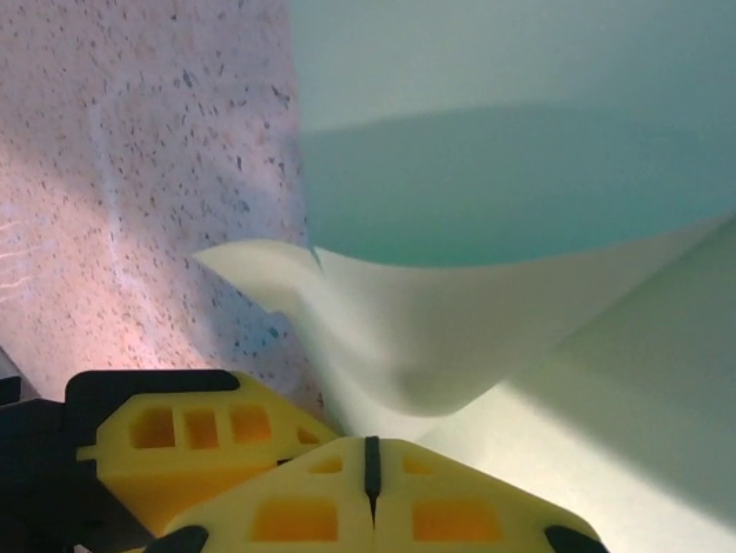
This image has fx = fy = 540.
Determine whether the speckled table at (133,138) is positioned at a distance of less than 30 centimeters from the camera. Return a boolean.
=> true
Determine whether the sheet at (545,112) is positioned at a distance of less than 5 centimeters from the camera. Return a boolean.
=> false
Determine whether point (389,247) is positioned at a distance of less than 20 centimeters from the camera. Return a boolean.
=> true
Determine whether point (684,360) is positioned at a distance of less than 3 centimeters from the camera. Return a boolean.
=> false
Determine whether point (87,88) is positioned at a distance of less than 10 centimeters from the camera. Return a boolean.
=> false
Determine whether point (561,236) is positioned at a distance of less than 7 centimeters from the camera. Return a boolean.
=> false
